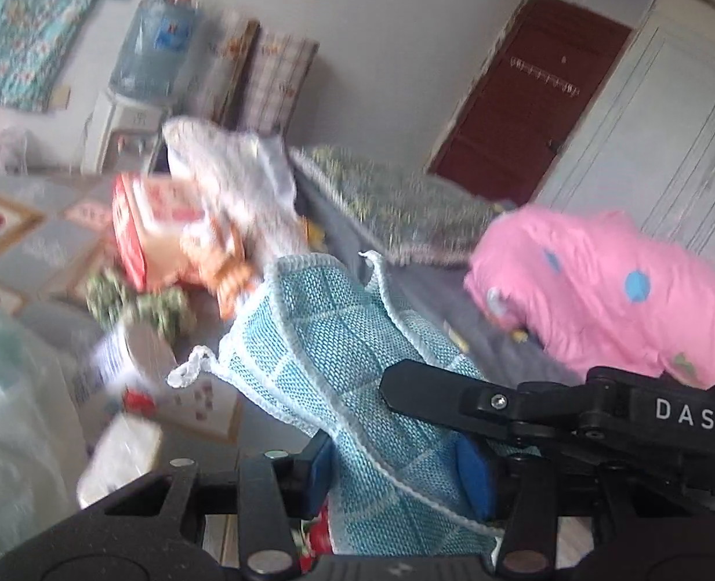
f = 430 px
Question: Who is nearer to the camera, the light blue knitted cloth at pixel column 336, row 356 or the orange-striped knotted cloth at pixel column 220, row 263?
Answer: light blue knitted cloth

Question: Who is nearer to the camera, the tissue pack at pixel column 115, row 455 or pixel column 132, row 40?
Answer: tissue pack at pixel column 115, row 455

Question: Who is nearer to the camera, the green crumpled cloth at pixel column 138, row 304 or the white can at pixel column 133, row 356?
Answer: white can

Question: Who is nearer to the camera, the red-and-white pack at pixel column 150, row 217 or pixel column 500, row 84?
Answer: red-and-white pack at pixel column 150, row 217

